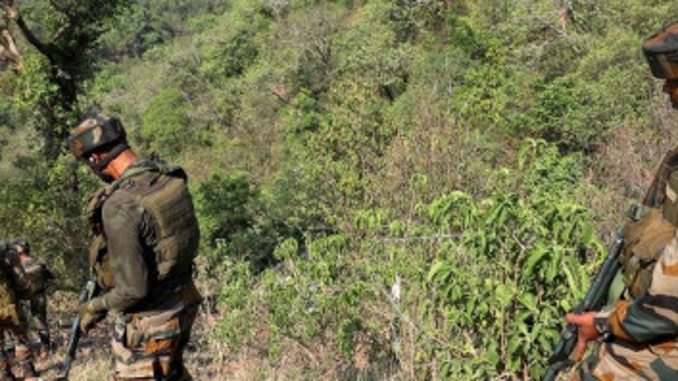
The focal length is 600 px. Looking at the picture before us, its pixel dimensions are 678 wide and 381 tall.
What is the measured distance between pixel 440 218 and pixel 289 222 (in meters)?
8.67

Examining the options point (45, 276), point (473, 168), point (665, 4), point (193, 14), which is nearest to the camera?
point (45, 276)

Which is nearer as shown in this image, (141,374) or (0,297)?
(141,374)

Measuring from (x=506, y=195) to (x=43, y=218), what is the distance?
336 inches

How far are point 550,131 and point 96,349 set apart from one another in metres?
10.3

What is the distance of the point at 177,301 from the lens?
3.03 metres

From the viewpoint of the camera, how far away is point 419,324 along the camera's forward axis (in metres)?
3.19

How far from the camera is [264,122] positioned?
24.1 m

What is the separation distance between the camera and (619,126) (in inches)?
390

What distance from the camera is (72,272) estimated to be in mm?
9823

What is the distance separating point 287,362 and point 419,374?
1615mm

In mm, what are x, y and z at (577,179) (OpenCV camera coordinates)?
(3216, -143, 7896)

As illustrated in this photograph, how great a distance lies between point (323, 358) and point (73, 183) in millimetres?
7128

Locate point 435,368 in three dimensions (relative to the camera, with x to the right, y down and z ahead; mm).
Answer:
(491, 900, 3018)

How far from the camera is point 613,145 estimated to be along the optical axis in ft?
31.4

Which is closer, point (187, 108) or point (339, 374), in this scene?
point (339, 374)

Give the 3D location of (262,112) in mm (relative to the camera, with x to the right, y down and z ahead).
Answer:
(-3157, -3239, 24820)

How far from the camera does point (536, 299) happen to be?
107 inches

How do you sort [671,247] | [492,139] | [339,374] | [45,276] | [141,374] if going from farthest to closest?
[492,139] > [45,276] > [339,374] > [141,374] > [671,247]

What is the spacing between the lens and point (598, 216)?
6.07 metres

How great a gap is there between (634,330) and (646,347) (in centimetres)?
15

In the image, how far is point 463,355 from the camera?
299 cm

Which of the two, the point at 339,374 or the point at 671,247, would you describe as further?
the point at 339,374
